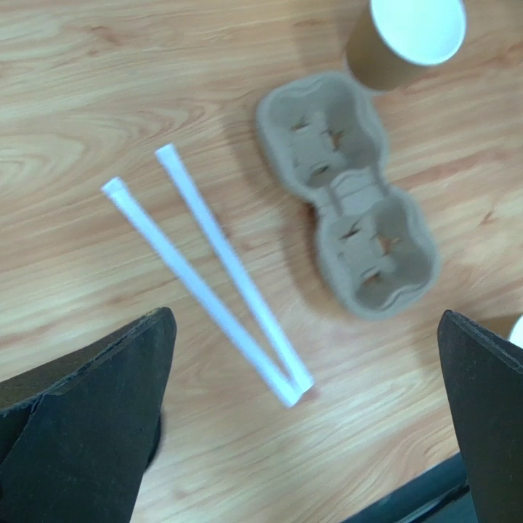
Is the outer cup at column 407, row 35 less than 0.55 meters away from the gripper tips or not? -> yes
